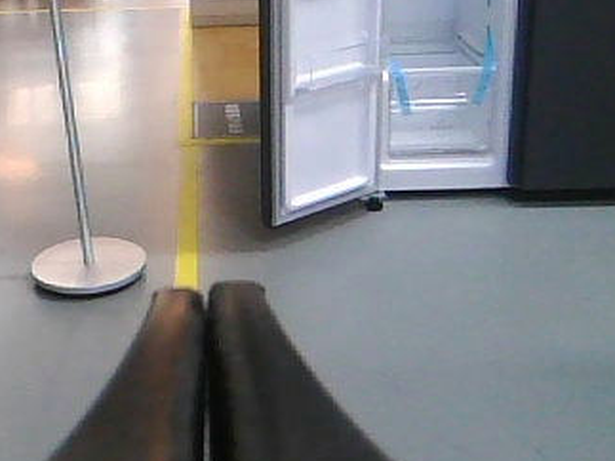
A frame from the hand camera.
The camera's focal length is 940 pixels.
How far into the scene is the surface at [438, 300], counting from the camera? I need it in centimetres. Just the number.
210.6

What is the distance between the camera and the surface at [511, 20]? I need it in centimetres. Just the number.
244.9

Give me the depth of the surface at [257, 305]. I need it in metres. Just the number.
0.112

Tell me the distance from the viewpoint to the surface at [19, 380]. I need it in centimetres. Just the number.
178.9

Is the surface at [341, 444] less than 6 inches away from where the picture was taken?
Yep.

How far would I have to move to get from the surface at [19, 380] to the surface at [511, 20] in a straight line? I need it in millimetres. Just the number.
1500

